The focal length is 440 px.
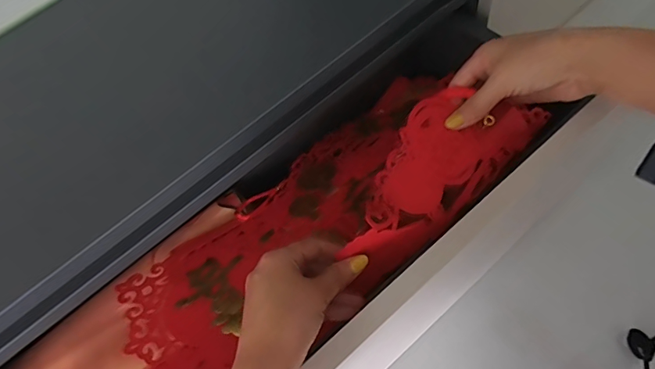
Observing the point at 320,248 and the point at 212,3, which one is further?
the point at 212,3

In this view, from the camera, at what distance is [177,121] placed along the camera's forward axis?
786 millimetres

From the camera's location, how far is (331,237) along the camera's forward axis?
1.485ft

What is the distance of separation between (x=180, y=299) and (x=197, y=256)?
0.158 feet

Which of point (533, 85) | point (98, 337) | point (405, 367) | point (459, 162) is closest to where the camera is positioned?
point (533, 85)

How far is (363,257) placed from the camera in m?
0.347

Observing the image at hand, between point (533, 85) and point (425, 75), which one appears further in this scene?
point (425, 75)

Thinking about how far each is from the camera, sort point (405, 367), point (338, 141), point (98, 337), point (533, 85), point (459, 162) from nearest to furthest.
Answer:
point (533, 85), point (459, 162), point (98, 337), point (338, 141), point (405, 367)

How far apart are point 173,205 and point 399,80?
34.1 centimetres

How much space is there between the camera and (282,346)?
26.8 cm

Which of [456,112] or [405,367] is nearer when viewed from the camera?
[456,112]

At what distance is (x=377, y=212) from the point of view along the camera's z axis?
0.350 meters

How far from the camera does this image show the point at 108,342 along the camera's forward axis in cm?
42.9

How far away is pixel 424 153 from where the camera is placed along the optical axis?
37.7cm

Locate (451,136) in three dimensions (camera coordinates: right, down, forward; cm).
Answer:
(10.8, -4.2, 38.5)

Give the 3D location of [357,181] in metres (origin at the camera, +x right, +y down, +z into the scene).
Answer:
(0.034, -0.003, 0.507)

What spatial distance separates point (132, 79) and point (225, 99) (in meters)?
0.155

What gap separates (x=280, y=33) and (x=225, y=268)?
46.8 centimetres

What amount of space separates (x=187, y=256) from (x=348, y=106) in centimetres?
30.2

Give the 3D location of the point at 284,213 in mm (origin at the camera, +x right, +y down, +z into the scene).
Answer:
(-47, 31, 483)

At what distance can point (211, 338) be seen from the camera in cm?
39.4

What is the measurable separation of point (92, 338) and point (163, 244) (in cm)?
11.1

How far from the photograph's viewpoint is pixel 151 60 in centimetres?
74.1
